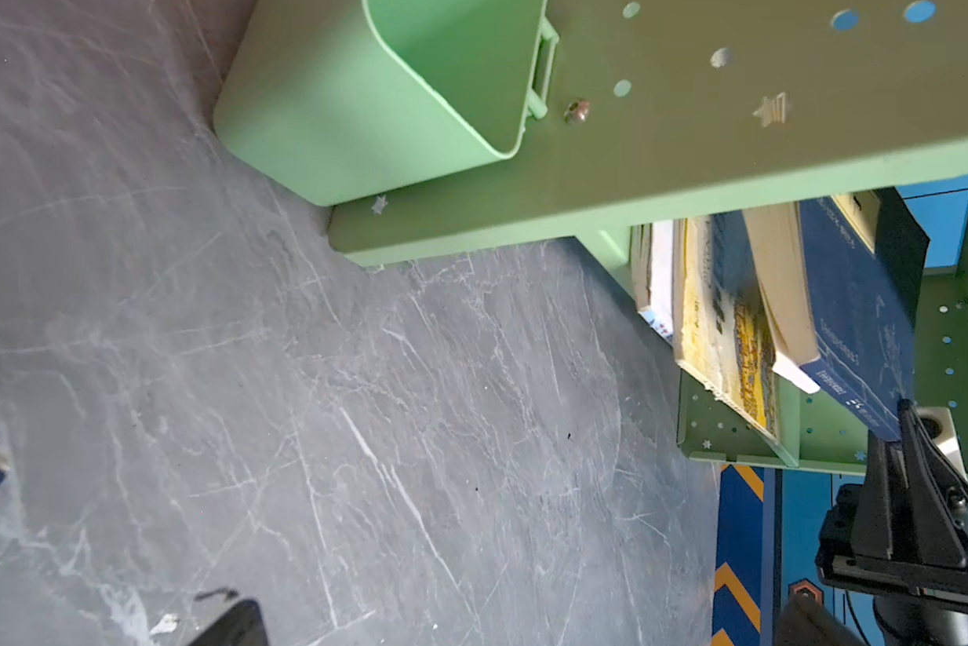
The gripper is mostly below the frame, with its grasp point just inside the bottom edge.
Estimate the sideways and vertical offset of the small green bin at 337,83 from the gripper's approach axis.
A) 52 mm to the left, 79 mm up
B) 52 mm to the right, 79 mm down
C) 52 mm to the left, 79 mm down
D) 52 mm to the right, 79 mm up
A
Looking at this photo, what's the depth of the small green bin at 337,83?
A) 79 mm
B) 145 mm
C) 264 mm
B
